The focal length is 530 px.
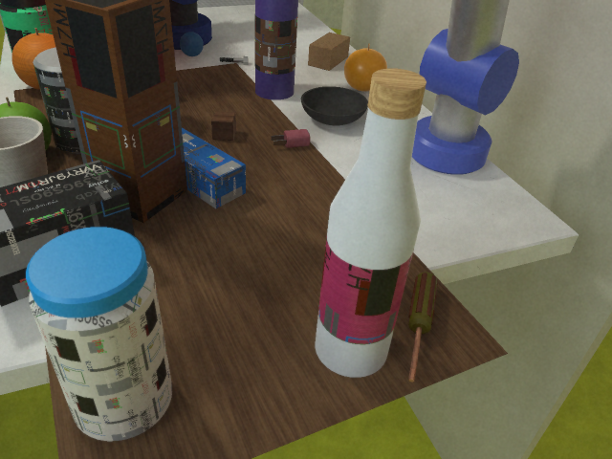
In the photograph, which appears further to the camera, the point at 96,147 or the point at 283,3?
the point at 283,3

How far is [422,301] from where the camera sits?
45.5cm

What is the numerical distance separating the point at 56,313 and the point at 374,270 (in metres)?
0.189

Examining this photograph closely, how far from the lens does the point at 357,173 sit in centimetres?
32.4

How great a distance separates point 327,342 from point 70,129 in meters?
0.416

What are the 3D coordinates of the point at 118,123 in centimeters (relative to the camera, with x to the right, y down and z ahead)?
(-17.2, -9.7, 48.0)

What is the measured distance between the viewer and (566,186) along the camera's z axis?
0.738 meters

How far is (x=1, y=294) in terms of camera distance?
439 millimetres

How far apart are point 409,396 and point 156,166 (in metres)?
1.004

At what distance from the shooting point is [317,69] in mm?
896

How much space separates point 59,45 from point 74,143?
0.612 ft

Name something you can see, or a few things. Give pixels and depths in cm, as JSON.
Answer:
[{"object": "screwdriver", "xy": [422, 313], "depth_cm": 44.5}, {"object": "bottle", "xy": [372, 232], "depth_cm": 32.6}, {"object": "box", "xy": [39, 219], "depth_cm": 42.6}, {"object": "plug", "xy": [293, 139], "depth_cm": 67.2}]

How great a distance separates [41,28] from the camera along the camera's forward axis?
2.601ft

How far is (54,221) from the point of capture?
433 millimetres

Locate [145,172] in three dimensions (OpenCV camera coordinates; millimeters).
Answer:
(-158, -56, 520)

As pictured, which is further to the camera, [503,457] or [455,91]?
[503,457]

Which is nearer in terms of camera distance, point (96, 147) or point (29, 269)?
point (29, 269)

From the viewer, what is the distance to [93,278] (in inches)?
11.30
